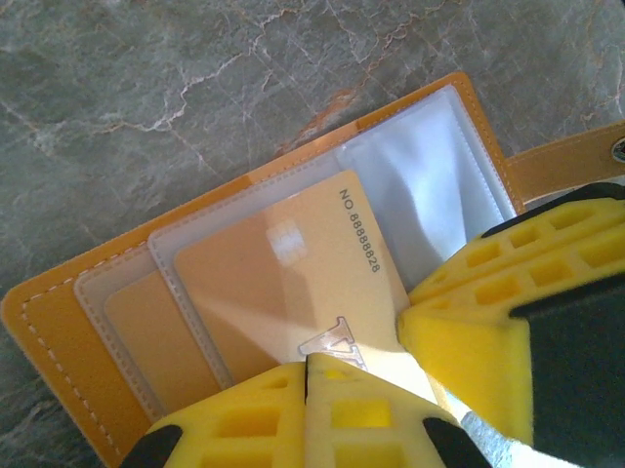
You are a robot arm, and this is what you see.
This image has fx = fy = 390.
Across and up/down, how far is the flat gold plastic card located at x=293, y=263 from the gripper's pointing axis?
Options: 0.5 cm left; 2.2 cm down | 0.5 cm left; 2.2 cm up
0.5 cm left; 2.2 cm up
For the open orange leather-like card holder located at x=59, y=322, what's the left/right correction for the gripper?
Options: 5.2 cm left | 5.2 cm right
5.2 cm left
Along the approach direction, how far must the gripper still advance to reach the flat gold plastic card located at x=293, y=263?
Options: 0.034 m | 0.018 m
0.018 m
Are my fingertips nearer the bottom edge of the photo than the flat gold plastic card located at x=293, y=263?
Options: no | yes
yes
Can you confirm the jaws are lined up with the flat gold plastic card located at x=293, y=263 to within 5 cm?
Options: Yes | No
Yes
